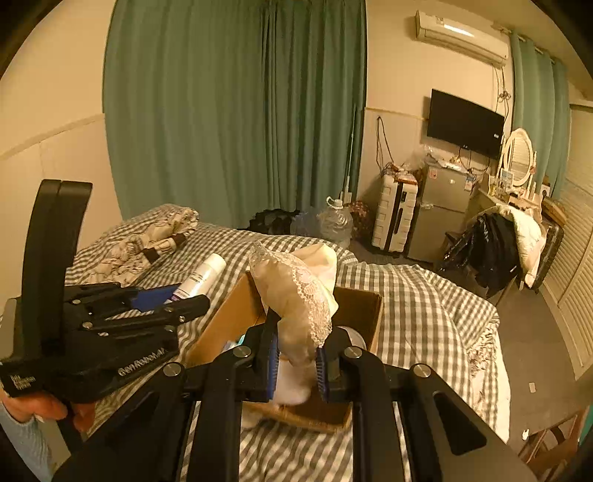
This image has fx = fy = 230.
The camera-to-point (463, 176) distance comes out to 4.2 feet.
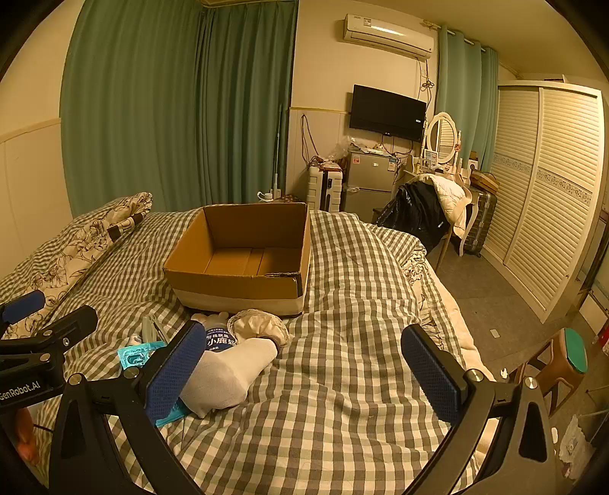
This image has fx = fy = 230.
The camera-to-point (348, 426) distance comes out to 0.6 feet.
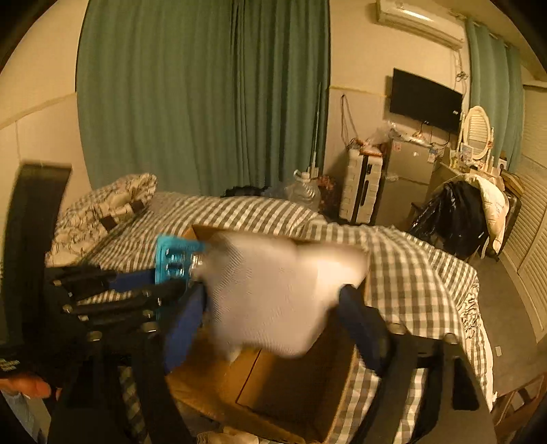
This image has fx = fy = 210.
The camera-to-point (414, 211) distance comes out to 3.7 feet.
